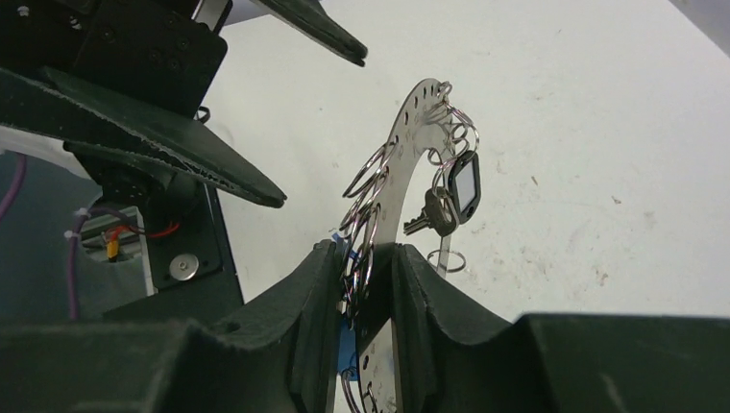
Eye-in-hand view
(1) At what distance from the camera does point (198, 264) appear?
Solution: Around 43.5 cm
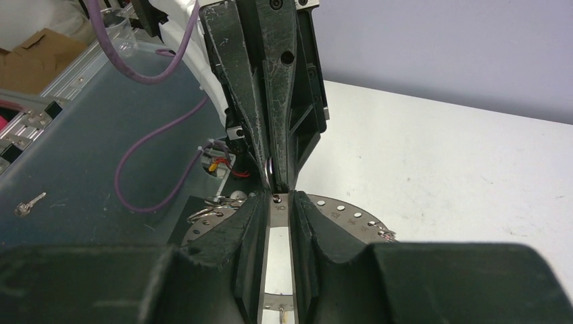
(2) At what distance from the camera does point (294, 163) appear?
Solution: Around 17.3 cm
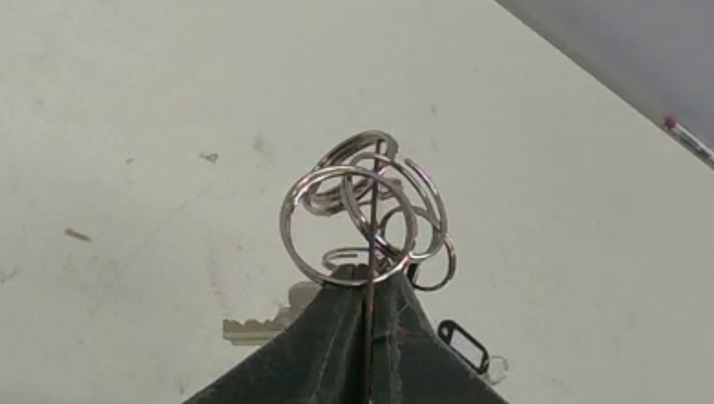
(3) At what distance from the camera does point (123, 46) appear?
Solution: Around 44.2 cm
